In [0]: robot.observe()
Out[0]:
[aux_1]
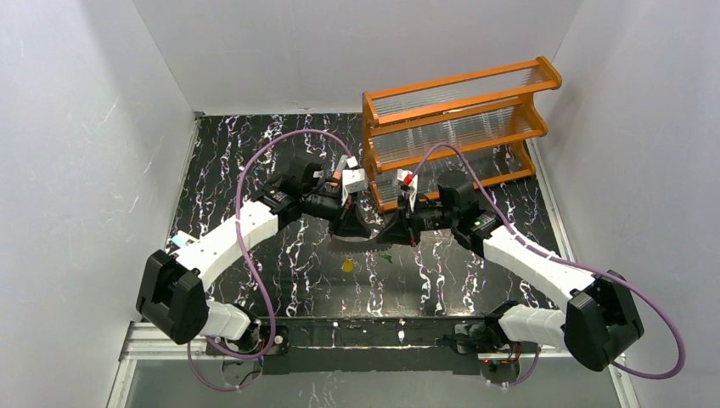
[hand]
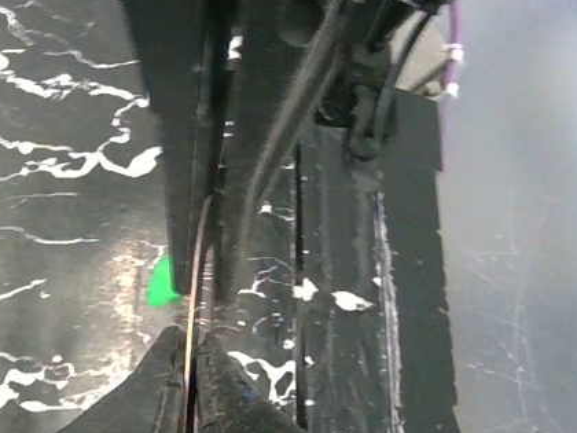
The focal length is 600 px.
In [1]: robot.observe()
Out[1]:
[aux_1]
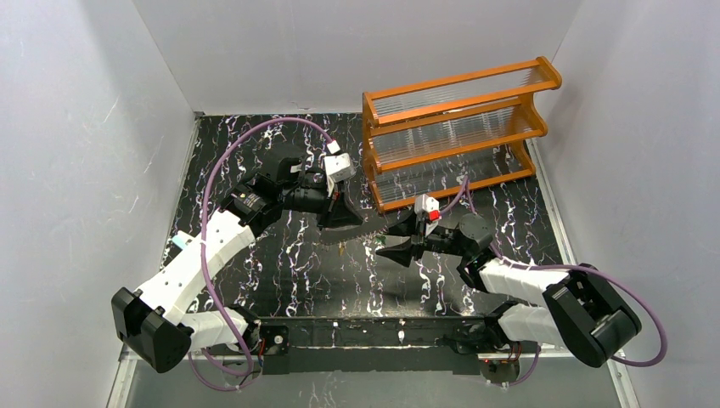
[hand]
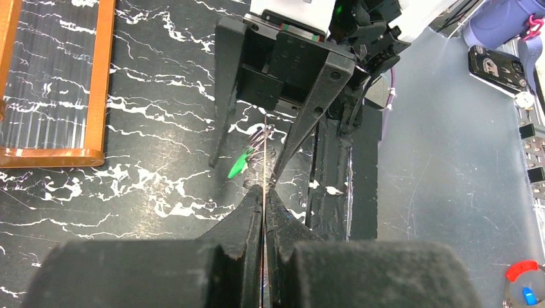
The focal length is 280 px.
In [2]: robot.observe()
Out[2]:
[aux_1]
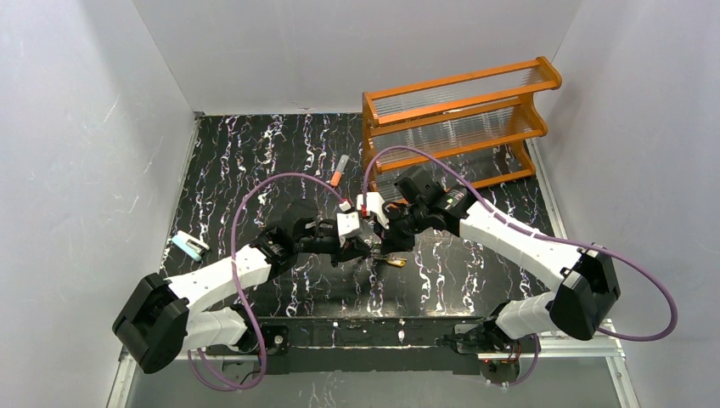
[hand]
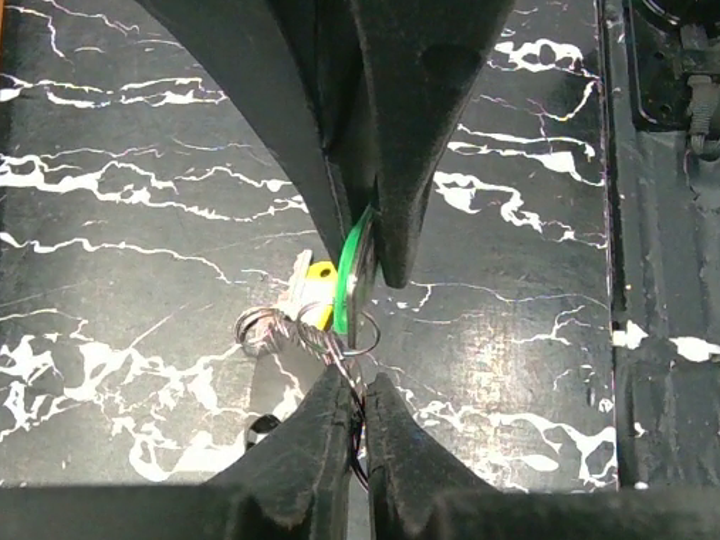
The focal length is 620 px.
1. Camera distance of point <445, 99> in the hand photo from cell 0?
52 cm.
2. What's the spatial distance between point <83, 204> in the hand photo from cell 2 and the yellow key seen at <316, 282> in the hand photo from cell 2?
13 cm.
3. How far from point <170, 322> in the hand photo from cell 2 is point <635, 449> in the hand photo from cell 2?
22 cm.
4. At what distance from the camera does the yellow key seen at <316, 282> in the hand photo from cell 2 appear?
30 cm.
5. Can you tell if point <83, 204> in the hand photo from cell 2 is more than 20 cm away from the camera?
Yes.
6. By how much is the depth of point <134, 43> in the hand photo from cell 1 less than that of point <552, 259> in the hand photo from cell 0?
9 cm.
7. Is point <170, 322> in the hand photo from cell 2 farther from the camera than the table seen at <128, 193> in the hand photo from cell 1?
No.
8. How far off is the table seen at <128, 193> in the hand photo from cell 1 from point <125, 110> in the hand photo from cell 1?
12 cm.
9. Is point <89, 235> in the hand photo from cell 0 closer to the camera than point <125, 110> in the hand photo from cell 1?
Yes.
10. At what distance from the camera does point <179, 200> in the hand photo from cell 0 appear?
14 cm.
